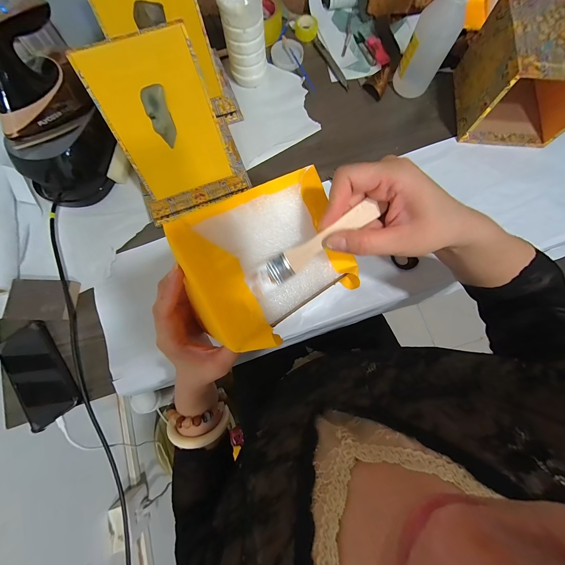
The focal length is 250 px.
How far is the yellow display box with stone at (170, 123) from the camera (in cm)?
40.0
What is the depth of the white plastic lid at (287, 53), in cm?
57.1
